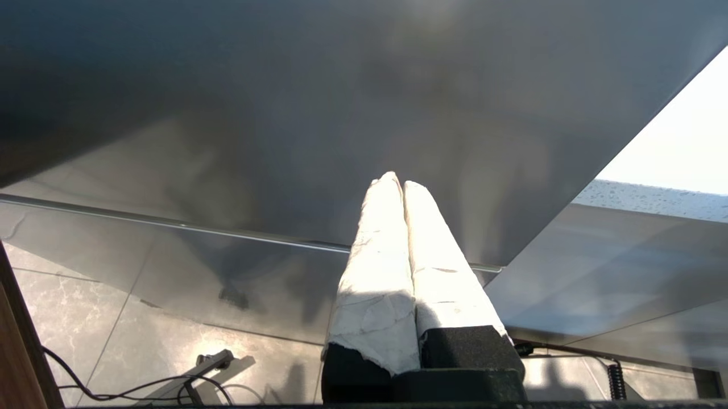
Which is at less depth: the spot at pixel (x=160, y=366) or the spot at pixel (x=537, y=17)?
The spot at pixel (x=537, y=17)
What's the camera depth reading for the spot at pixel (x=127, y=334) in inches? No need to be exact.
40 inches
What's the camera depth reading for the spot at pixel (x=632, y=31) in inches? No need to be exact.
6 inches
What depth does the camera see the spot at pixel (x=547, y=44) at in inches? No need to be exact.
6 inches
If you stretched a string from the spot at pixel (x=100, y=374) straight to the spot at pixel (x=160, y=366), how long would it be in inches? No need to be exact.
6 inches
Compute the norm of the vector from the spot at pixel (x=230, y=342) to the spot at pixel (x=537, y=17). Use inches. No need to be exact.
42 inches
depth from camera for the spot at pixel (x=230, y=342)
Use inches. No need to be exact.
40 inches
how far the spot at pixel (x=127, y=334) from the spot at pixel (x=632, y=31)
Use inches. No need to be exact.
48 inches
